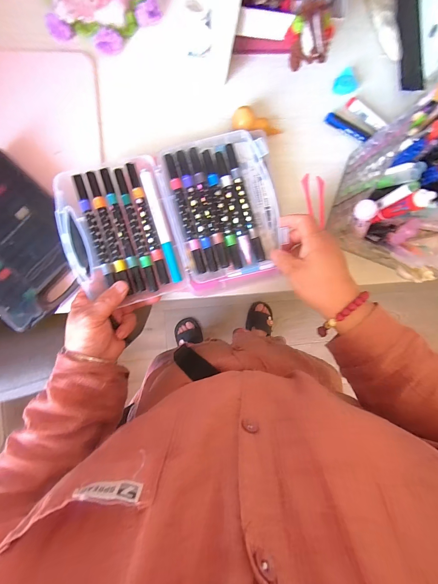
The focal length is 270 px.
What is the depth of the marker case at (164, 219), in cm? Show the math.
Endpoints: (64, 253), (277, 201)
Physical size ≈ 27.0 cm
Size in the image = sqrt((277 - 64)^2 + (253 - 201)^2) = 219 px
Distance from the camera = focal length * physical size / size in the image = 270 * 27.0 / 219 = 33.3 cm
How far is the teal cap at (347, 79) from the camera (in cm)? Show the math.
Endpoints: (346, 67), (346, 95)
Physical size ≈ 3.8 cm
Size in the image = 95 - 67 = 28 px
Distance from the camera = focal length * physical size / size in the image = 270 * 3.8 / 28 = 36.6 cm
